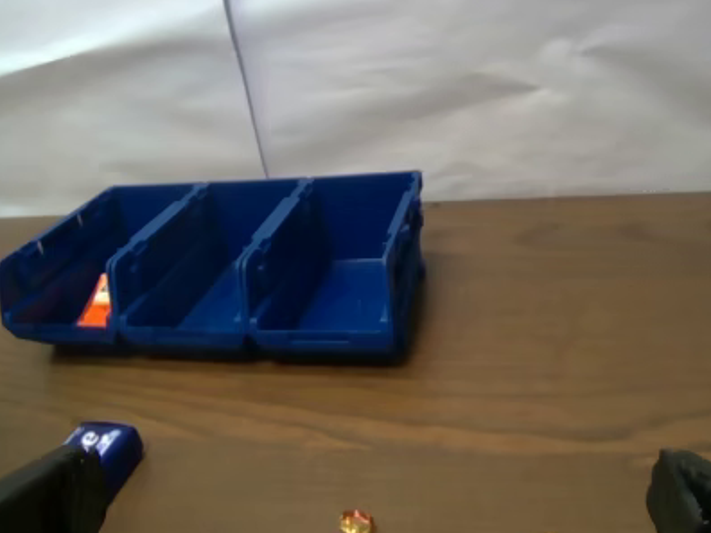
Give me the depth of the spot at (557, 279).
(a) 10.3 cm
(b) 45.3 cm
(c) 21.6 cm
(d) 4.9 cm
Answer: b
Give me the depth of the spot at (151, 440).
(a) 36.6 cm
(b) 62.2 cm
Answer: a
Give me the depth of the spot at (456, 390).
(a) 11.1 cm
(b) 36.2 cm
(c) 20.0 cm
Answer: b
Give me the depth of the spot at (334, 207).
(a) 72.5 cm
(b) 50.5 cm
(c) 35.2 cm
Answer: b
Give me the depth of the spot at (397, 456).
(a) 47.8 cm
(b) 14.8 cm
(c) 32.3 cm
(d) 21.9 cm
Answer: c
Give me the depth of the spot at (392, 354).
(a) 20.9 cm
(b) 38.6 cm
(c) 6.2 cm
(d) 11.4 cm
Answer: b
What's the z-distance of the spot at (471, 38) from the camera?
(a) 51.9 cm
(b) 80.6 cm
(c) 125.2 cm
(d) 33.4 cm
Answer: a
